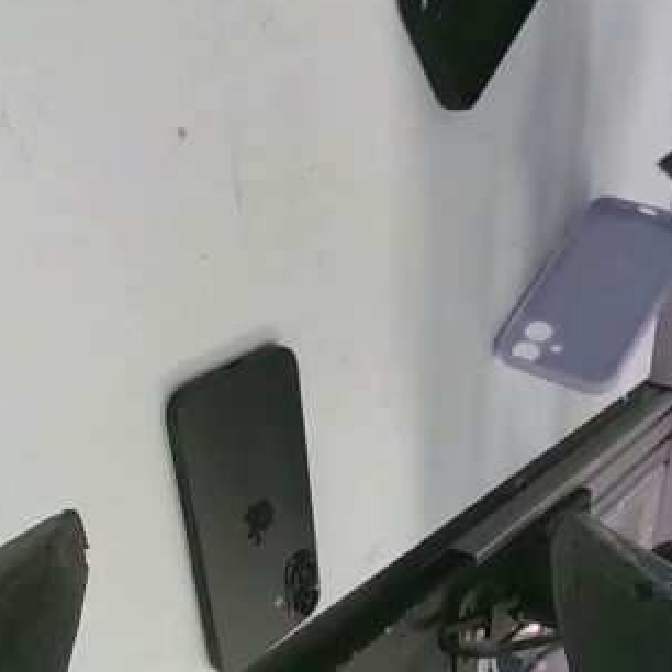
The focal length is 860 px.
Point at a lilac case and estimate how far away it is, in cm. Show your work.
Position in the image: (589, 306)
Edges: (550, 263), (648, 321)
Size in the image = sqrt((648 - 550)^2 + (321 - 263)^2) = 114 px
Actual size ≈ 7.4 cm
Distance from the camera = focal length * actual size / size in the image = 860 * 7.4 / 114 = 55.8 cm
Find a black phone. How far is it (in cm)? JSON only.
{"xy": [238, 442], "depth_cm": 36.5}
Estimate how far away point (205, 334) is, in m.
0.342
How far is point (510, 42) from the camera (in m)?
0.447
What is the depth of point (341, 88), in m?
0.367
